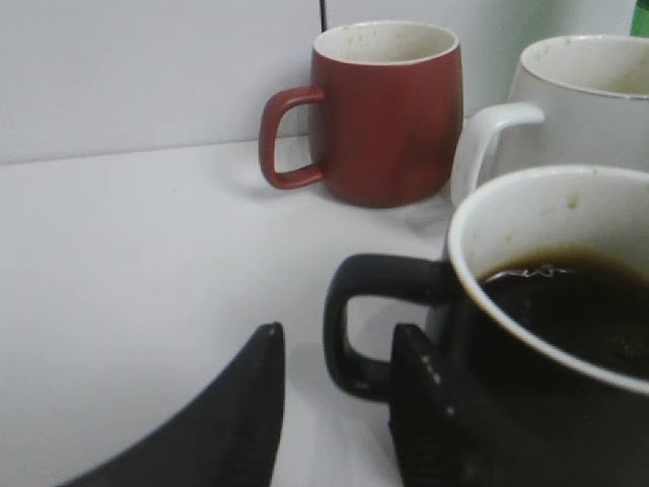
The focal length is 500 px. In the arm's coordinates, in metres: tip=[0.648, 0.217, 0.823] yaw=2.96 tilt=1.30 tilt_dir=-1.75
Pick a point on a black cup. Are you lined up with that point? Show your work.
Black cup: pixel (553, 335)
Going straight down, the gripper lands: below the image
Offset right in the image: about 0.064 m
Offset up in the image: about 0.024 m
Image right, in the arm's axes = (cos(yaw), sin(yaw)) = (cos(2.96), sin(2.96)) = (-0.984, 0.181)
Image up, in the arm's axes = (-sin(yaw), cos(yaw)) = (-0.181, -0.984)
Move = offset right * image right + offset up * image up = 0.064 * (-0.984, 0.181) + 0.024 * (-0.181, -0.984) = (-0.067, -0.012) m
Target = tip + move = (0.648, 0.217) + (-0.067, -0.012) = (0.581, 0.205) m
Distance to move = sqrt((-0.067)^2 + (-0.012)^2) = 0.068 m
Lined up (within 0.02 m)? 0.068 >= 0.02, so no
